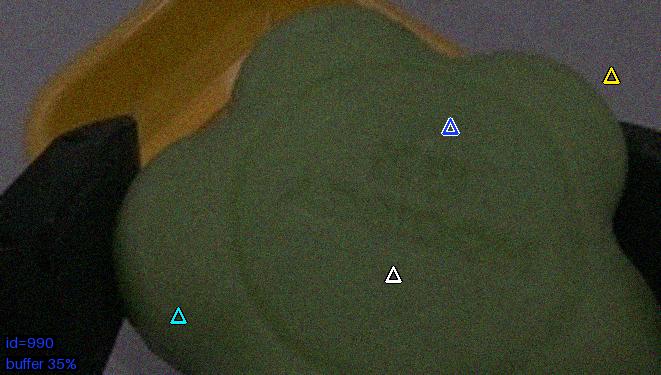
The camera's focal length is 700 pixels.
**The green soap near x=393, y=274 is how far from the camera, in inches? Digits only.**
2.5

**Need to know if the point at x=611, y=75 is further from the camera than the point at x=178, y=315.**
Yep.

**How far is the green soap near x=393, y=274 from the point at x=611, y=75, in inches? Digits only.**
6.8

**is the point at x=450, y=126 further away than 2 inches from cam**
Yep.

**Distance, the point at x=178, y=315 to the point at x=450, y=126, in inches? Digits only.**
1.2

